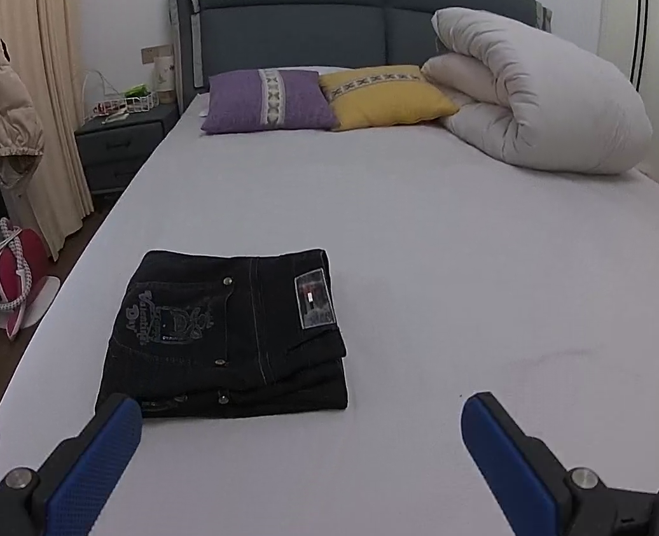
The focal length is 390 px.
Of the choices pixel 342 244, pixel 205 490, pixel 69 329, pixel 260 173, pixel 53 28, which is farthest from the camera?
pixel 53 28

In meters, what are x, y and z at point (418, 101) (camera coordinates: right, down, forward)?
(0.299, -0.546, 1.190)

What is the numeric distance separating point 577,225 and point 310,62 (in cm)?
148.3

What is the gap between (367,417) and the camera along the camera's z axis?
15.17 inches

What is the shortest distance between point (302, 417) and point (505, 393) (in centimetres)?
23.5

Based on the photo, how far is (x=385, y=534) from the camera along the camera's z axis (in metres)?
0.28

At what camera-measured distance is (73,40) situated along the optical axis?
141.3cm

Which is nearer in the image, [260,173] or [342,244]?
[342,244]

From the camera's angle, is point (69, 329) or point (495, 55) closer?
point (69, 329)

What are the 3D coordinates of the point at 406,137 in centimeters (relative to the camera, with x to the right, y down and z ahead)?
(24.1, -40.1, 115.2)

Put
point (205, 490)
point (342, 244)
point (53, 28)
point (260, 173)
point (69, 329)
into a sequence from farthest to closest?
point (53, 28), point (260, 173), point (342, 244), point (69, 329), point (205, 490)

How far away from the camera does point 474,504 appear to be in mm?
301

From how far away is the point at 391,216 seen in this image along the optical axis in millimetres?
732

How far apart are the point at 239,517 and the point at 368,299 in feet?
1.09

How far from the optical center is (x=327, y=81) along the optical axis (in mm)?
1285

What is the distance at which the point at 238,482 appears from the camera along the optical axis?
31.3 centimetres

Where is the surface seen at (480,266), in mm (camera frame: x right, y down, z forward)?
(249, -3, 612)

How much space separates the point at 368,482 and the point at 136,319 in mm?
321

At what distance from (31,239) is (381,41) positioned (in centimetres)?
184.4

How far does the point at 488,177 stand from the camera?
3.032ft

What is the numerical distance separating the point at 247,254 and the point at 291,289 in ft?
0.47

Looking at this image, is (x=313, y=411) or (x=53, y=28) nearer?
(x=313, y=411)

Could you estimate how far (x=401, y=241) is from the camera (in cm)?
66.3
